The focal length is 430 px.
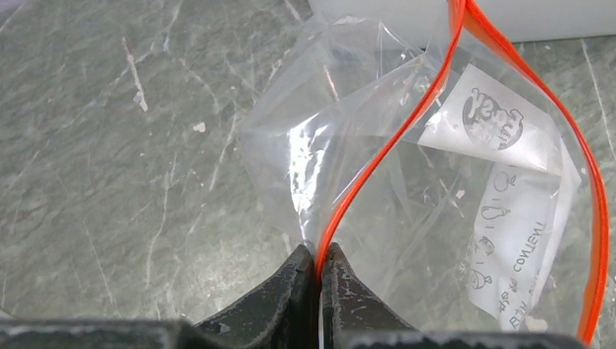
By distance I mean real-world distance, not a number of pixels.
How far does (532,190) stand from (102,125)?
428mm

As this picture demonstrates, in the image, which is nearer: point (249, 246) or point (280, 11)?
point (249, 246)

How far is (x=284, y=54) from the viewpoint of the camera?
0.453 m

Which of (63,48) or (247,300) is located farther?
(63,48)

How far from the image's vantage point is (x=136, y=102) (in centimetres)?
46.1

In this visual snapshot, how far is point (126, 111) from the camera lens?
45.9 cm

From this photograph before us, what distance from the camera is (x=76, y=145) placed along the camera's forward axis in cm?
45.3

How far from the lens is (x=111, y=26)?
19.97 inches

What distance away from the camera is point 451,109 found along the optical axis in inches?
6.17

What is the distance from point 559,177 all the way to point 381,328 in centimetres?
11.0

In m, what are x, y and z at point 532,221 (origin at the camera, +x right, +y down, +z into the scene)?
(0.084, 0.018, 0.152)

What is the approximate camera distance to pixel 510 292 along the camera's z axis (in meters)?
0.155

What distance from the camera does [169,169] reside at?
0.425 metres

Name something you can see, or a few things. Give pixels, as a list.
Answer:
- clear zip-top bag (433, 176)
- orange-red zipper (384, 147)

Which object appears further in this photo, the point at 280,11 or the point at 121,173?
the point at 280,11

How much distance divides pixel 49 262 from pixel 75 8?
11.89 inches

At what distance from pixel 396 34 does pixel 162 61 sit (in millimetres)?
251

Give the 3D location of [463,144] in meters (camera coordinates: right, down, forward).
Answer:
(0.059, -0.011, 0.158)
